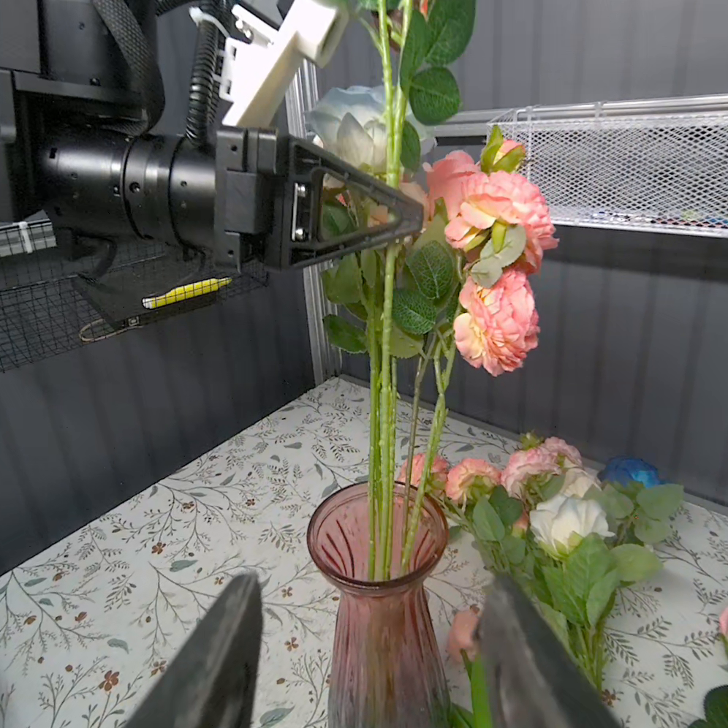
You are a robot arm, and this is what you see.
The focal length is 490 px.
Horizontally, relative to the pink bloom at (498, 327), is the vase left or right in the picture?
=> left
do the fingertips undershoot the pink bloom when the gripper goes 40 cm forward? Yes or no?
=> no
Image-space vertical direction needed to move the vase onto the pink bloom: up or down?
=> up
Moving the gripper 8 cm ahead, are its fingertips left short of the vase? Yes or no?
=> yes
